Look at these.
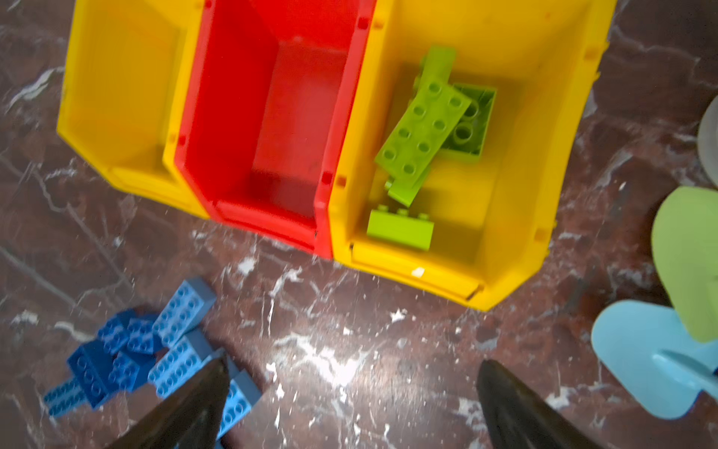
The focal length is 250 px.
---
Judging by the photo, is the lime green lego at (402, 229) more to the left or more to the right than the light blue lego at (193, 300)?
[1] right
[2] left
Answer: [1]
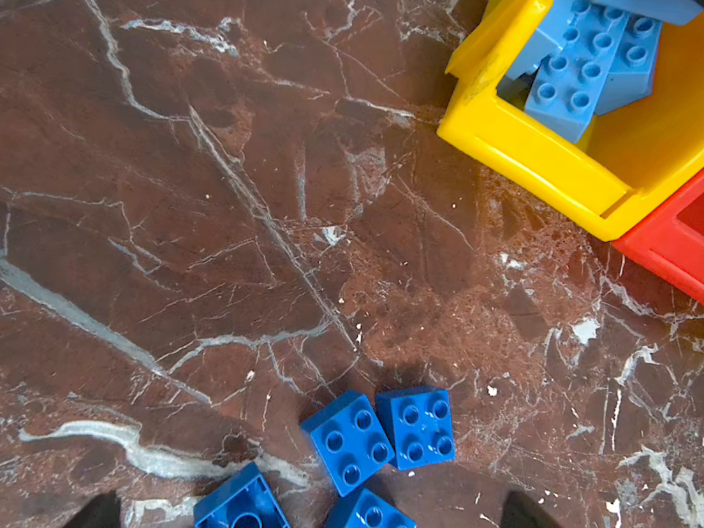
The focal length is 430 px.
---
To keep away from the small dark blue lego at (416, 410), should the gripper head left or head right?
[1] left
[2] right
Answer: [1]
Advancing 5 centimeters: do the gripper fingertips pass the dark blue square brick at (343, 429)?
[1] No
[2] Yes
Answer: [1]
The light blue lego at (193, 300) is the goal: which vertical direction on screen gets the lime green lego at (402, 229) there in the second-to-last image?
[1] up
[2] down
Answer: [2]
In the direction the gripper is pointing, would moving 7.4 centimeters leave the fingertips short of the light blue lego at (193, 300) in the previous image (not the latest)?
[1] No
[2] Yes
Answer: [2]
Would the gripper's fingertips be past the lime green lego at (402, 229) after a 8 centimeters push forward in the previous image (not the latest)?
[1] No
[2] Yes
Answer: [1]
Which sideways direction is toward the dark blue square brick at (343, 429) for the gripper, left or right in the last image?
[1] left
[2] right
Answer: [2]
